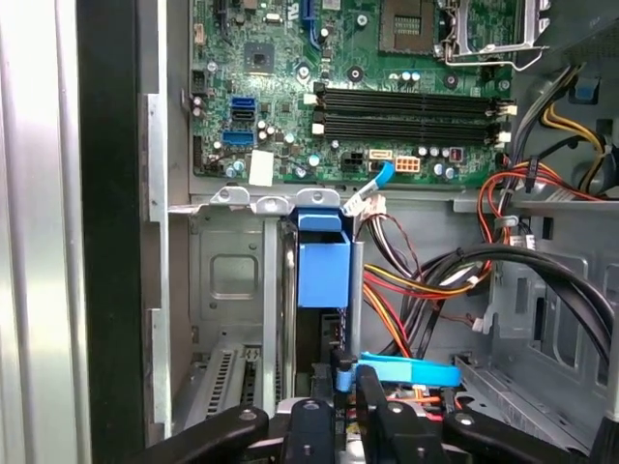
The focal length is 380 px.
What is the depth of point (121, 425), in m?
0.137
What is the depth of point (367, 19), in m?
0.286
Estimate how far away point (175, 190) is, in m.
0.249
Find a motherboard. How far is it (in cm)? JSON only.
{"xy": [321, 91], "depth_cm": 27.7}
